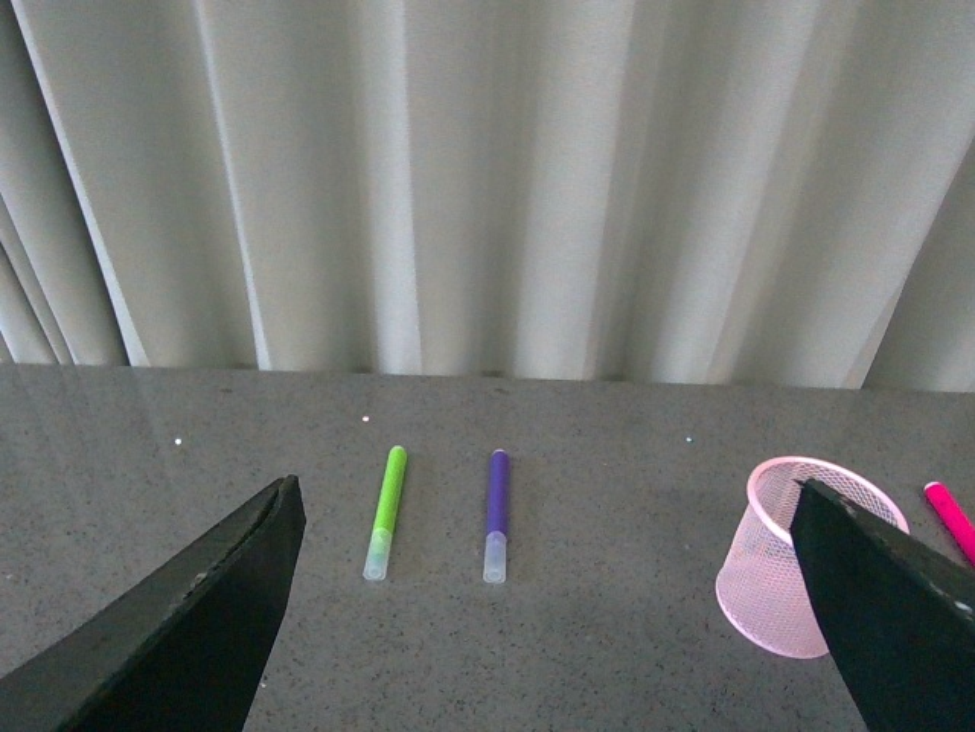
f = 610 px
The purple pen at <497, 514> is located 15.0 in from the end effector's fingertips.
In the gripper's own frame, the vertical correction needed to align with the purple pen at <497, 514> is 10.3 in down.
